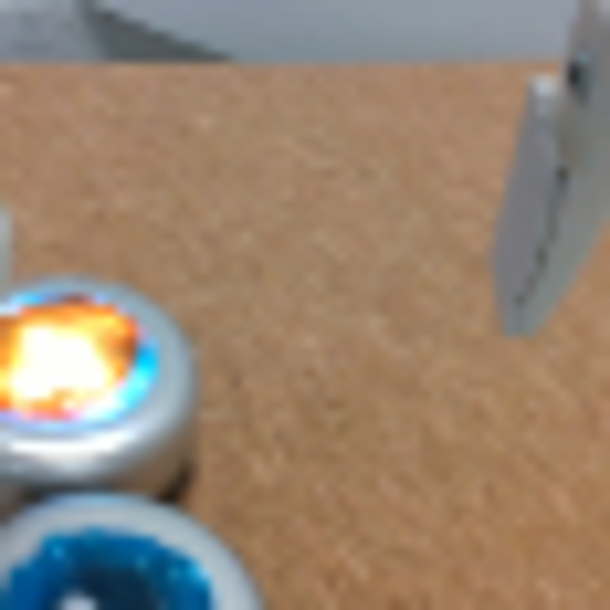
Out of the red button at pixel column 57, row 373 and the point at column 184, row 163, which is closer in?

the red button at pixel column 57, row 373

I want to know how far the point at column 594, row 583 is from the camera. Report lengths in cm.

28.7 centimeters

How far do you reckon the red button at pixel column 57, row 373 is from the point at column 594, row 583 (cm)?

14.5 centimeters

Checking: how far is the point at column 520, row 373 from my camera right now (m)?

0.342 meters

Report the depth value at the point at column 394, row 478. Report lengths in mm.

305 millimeters

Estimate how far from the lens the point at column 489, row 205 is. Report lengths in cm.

40.7 centimeters

